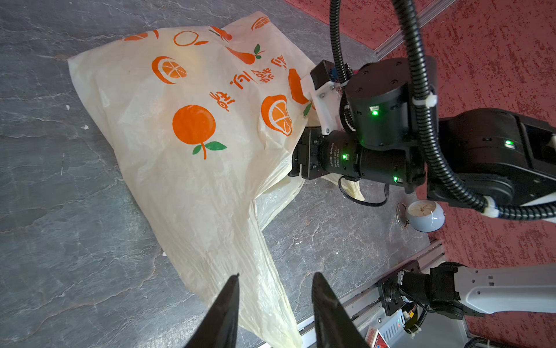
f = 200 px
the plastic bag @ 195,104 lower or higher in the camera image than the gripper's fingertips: higher
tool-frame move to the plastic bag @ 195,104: 8 cm to the left; 6 cm up; 15 cm forward
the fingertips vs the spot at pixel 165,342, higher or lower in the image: higher
